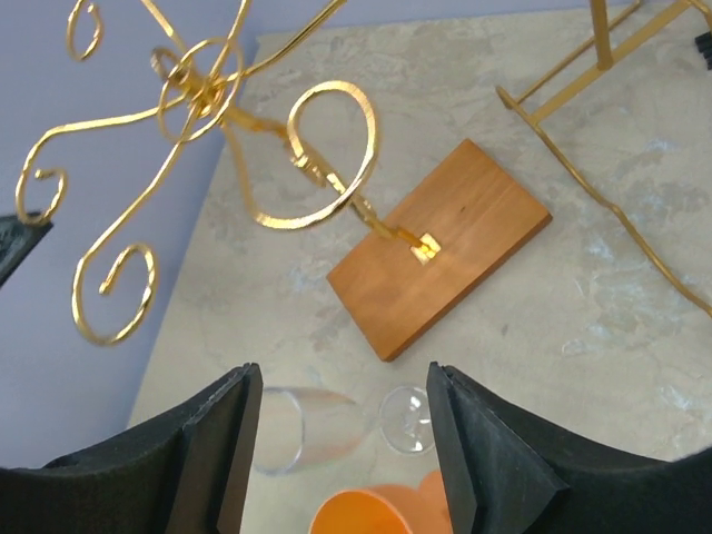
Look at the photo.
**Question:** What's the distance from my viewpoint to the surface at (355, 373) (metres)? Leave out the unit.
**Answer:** 0.518

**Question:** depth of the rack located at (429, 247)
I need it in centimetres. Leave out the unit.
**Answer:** 48.5

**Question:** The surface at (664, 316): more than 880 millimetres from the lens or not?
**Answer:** no

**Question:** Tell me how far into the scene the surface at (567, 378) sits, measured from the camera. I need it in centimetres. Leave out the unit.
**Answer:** 41.2

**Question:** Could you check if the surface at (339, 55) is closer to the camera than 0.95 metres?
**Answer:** yes

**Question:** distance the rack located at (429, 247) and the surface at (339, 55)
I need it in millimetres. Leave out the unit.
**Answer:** 321

